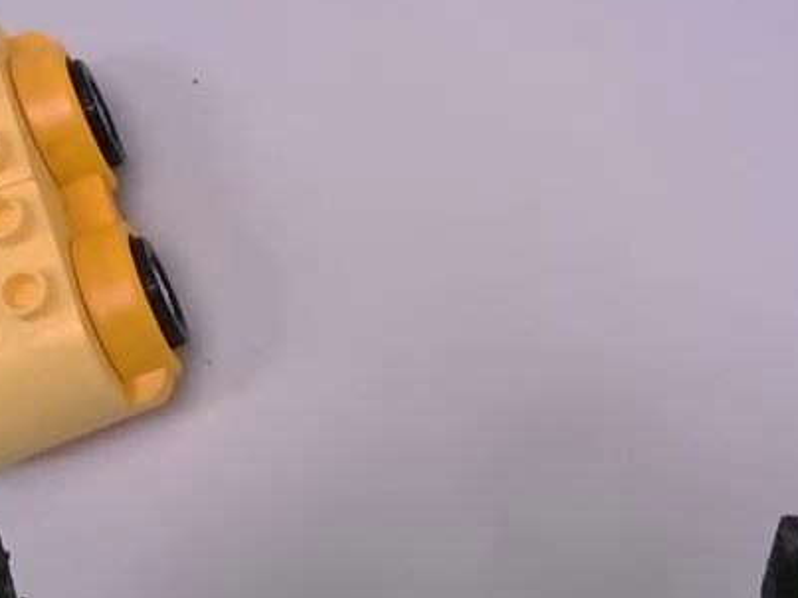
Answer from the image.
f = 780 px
The black wheel near [159, 294] lies ahead of the gripper tips, along the gripper axis, by 7.2 cm.
With respect to the gripper tips, the lateral displacement of the black wheel near [159, 294] is 4.7 cm left.
